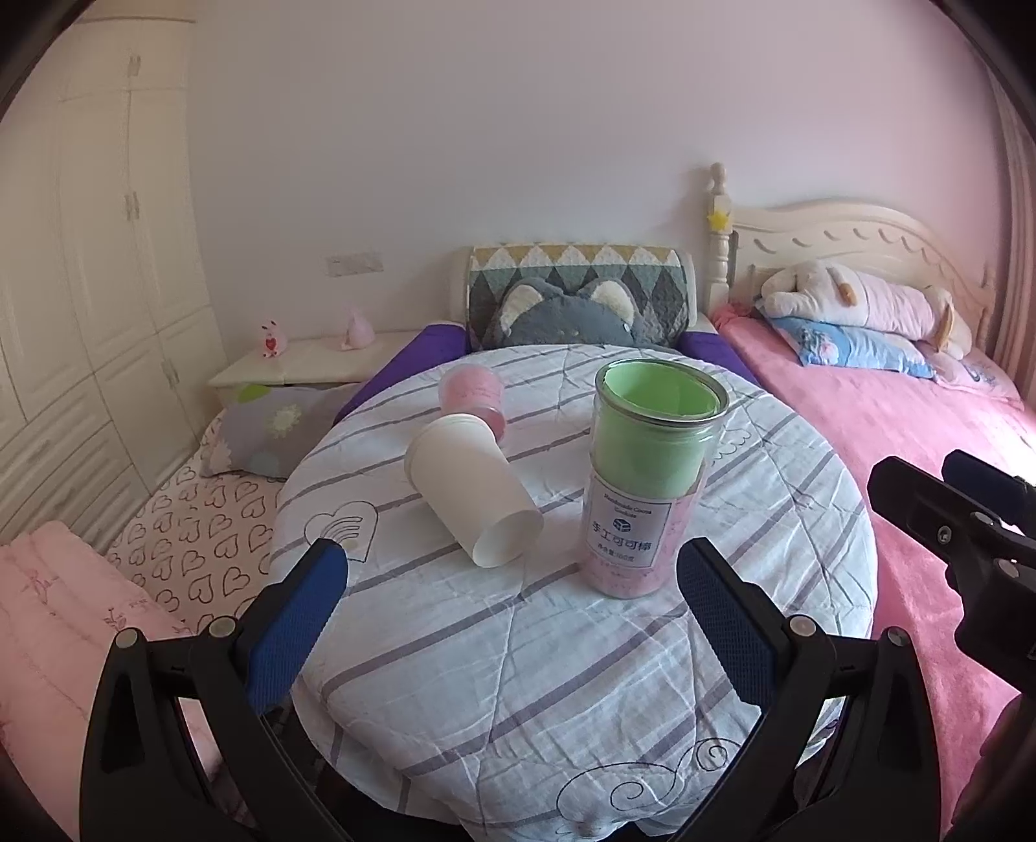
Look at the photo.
tall jar position in the image:
[647, 479]
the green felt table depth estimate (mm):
not in this picture
